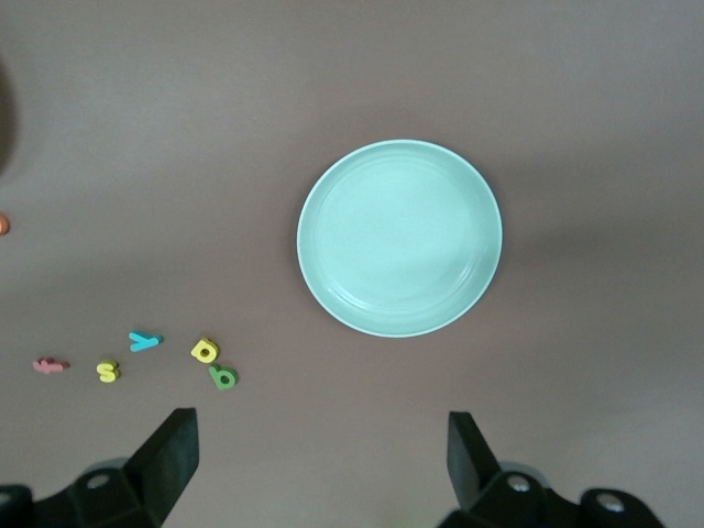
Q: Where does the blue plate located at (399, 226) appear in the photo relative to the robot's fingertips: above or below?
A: Above.
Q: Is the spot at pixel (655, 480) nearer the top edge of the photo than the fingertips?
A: No.
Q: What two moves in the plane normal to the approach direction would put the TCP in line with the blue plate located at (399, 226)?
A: 5.8 centimeters right; 6.8 centimeters up.
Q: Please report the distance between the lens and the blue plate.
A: 42.5 centimeters.
